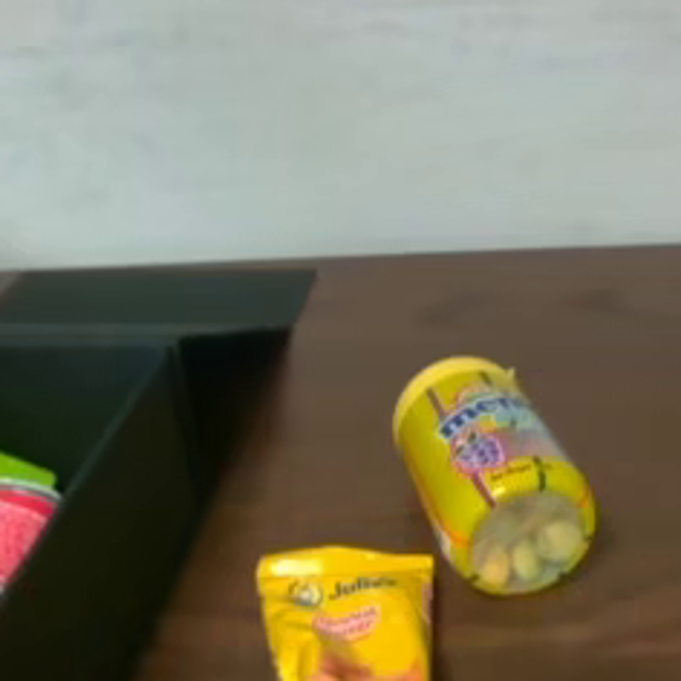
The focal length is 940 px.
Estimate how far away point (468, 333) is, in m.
0.519
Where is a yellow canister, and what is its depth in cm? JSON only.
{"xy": [503, 491], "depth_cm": 31.0}
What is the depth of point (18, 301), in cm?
58.6
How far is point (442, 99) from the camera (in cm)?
56.8
